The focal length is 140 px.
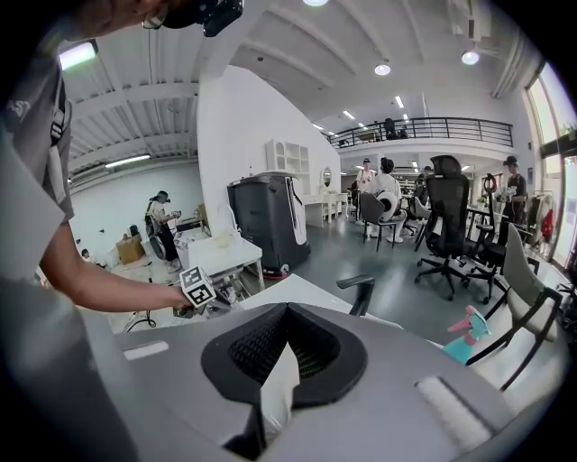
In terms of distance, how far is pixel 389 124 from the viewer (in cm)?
380.4

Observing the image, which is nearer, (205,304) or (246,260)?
(205,304)

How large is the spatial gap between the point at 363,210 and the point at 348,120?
8.151m

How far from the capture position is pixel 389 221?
172.2 centimetres

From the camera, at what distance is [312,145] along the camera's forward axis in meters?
3.210

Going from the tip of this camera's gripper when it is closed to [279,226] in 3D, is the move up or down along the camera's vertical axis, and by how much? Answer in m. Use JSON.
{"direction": "up", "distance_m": 0.144}

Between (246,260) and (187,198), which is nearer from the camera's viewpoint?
(246,260)

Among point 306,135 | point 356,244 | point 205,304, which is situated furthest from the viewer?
point 306,135

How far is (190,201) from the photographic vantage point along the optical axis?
3.744m

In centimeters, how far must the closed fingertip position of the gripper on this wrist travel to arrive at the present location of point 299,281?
53.0

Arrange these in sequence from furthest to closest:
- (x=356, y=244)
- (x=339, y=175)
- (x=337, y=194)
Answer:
(x=339, y=175) → (x=337, y=194) → (x=356, y=244)

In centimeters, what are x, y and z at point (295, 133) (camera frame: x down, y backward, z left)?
(-245.7, -279.9, -17.9)

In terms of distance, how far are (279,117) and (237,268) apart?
10.577 ft

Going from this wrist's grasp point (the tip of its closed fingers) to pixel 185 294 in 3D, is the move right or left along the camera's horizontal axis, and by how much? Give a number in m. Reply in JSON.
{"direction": "left", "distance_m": 0.252}

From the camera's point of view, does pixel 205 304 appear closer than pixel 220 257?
Yes

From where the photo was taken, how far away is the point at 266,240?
4.401ft

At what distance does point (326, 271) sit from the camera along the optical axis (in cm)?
151.9

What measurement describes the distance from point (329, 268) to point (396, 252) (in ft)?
3.732

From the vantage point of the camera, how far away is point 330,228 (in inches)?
121.53

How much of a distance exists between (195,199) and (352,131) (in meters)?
7.263

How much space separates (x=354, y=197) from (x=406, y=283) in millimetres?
3632

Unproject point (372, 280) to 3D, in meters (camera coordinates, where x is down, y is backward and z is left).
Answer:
(0.111, -0.303, -0.214)

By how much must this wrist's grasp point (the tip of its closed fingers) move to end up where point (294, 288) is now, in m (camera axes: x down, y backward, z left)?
(0.174, -0.467, -0.036)

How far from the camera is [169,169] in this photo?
313.6cm

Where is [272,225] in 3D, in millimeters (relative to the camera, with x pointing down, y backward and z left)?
(-105, -1296, 144)

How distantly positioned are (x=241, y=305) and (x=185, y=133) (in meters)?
3.965

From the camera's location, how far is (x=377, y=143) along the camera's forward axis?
4.257 metres
